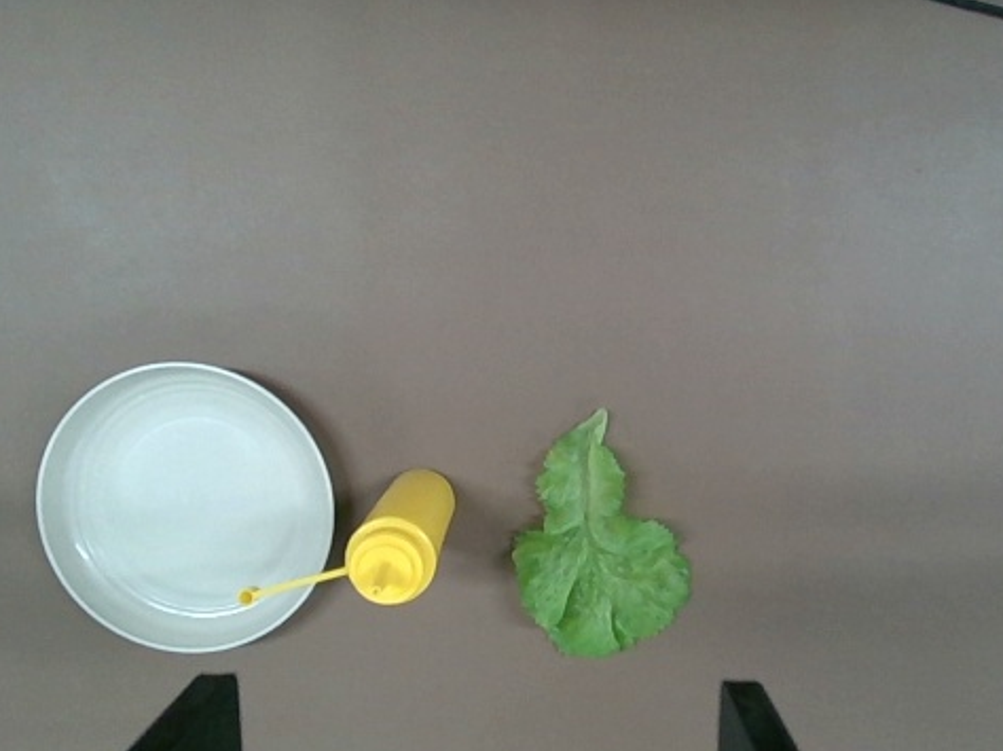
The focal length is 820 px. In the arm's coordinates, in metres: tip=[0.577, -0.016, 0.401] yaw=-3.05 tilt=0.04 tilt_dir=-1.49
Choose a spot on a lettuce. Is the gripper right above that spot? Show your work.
Lettuce: at (597, 563)
Spot straight below the gripper: (519, 443)
Error right in the image ~ 0.053 m
Error up in the image ~ -0.081 m
Image right, in the arm's axes = (cos(yaw), sin(yaw)) = (cos(-3.05), sin(-3.05)) = (-0.996, -0.091)
Image up, in the arm's axes = (-sin(yaw), cos(yaw)) = (0.091, -0.996)
Move = error right * image right + error up * image up = 0.053 * (-0.996, -0.091) + (-0.081) * (0.091, -0.996) = (-0.060, 0.076) m
Target = tip + move = (0.577, -0.016) + (-0.060, 0.076) = (0.517, 0.060) m
Length of the move = sqrt((-0.060)**2 + 0.076**2) = 0.097 m
Lined up (within 0.02 m)? 0.097 >= 0.02, so no
